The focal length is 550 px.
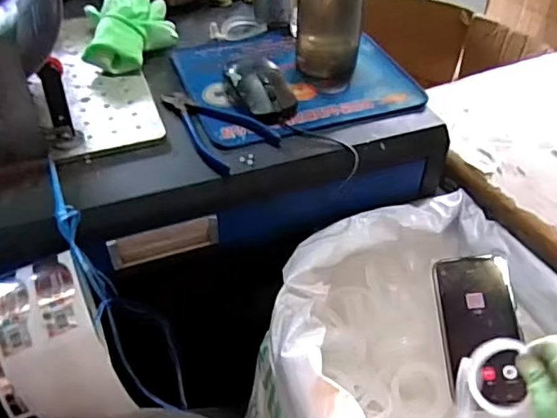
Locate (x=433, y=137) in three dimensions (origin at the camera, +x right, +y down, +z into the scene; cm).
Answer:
(17.4, -8.0, 62.0)

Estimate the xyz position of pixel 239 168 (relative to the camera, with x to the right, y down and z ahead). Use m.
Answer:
(-0.039, -0.041, 0.554)

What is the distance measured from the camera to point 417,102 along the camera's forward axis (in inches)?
25.45

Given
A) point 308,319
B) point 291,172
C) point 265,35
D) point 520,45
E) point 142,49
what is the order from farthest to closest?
point 520,45
point 265,35
point 142,49
point 291,172
point 308,319

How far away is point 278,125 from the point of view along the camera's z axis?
0.602 m

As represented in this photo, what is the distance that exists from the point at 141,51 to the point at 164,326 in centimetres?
33.7

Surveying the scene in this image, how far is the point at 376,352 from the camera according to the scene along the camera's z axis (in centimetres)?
57.8

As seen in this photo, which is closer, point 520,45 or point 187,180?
point 187,180

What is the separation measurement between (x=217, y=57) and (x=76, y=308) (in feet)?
1.285

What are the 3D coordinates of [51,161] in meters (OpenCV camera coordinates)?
(-0.222, -0.047, 0.546)

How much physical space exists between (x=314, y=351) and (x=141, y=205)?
214 millimetres

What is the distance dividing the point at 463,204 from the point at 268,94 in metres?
0.265

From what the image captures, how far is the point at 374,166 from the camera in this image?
61.5cm

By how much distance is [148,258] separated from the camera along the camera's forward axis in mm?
566

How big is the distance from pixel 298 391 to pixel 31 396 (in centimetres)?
21.1

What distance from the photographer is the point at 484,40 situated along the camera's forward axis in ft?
4.650

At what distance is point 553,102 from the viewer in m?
0.789

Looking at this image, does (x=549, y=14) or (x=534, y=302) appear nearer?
(x=534, y=302)

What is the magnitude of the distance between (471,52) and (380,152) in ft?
3.308

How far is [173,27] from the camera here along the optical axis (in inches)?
28.55

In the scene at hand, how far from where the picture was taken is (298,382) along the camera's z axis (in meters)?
0.458

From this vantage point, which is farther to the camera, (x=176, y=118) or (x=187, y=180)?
(x=176, y=118)

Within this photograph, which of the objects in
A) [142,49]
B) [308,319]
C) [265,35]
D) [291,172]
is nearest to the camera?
[308,319]
